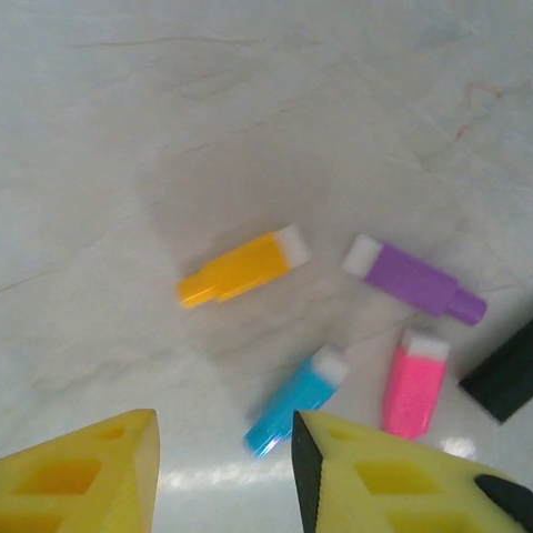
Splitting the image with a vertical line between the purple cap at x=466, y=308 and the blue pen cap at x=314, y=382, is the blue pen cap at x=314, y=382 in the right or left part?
left
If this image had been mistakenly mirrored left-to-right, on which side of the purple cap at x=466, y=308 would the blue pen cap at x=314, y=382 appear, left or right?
right
